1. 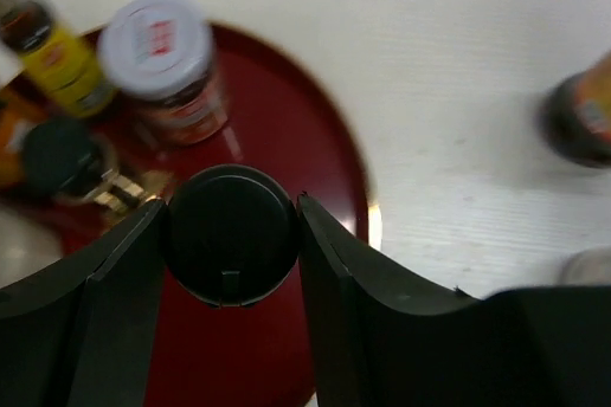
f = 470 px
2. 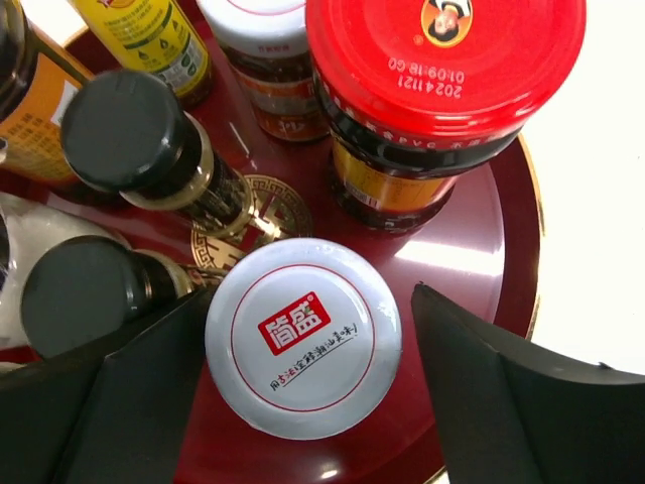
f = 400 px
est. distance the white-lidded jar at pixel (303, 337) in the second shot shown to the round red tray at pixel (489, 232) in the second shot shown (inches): 5.6
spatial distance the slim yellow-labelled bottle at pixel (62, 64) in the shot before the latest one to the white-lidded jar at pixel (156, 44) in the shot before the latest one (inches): 2.6
